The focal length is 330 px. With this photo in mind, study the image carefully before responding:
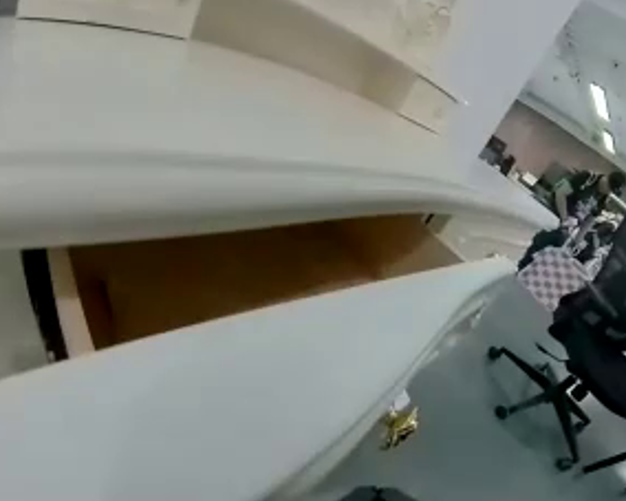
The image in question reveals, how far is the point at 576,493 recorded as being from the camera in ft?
2.785

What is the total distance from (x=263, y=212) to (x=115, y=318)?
0.147 meters

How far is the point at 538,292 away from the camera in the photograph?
8.353ft

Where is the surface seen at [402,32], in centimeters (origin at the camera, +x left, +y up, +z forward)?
(-16.4, 45.9, 64.1)

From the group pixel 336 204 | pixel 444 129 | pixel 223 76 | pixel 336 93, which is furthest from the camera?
pixel 444 129

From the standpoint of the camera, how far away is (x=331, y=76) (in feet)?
1.900

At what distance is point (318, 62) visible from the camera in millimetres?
551

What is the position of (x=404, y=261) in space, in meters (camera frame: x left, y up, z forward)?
(-0.101, -0.010, 0.364)

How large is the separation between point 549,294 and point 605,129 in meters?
4.060

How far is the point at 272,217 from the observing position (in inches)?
6.11

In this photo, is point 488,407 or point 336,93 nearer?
point 336,93

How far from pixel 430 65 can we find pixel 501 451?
1.295 meters

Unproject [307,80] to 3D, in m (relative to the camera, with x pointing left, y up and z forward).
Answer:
(0.014, 0.253, 0.493)

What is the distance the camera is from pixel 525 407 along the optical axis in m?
1.113

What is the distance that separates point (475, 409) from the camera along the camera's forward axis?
110.8cm

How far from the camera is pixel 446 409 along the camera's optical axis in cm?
107.6

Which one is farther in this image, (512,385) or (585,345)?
(512,385)

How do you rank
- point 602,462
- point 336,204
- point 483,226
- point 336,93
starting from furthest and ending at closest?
point 602,462
point 336,93
point 483,226
point 336,204

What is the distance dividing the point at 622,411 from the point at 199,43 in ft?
4.963

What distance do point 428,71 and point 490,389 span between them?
1.283 metres

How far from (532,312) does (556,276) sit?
29.33 inches

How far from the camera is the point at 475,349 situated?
1.454m

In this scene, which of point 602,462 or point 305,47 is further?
point 602,462
